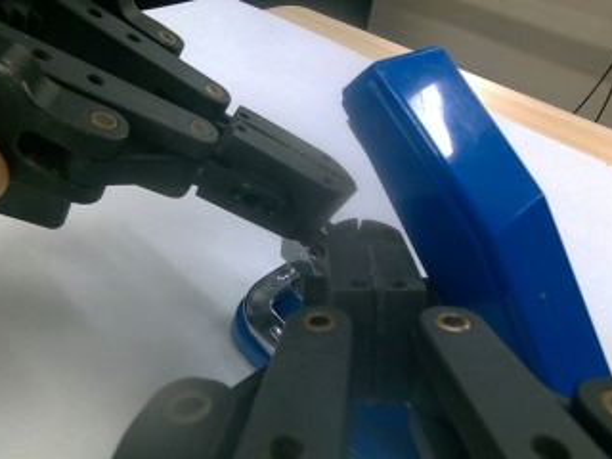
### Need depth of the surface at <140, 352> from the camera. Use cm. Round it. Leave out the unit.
14

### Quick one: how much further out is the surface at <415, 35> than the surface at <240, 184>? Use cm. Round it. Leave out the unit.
125

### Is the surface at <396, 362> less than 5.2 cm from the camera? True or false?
False.

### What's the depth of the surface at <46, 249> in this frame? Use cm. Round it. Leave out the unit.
18

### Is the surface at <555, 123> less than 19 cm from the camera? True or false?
False.

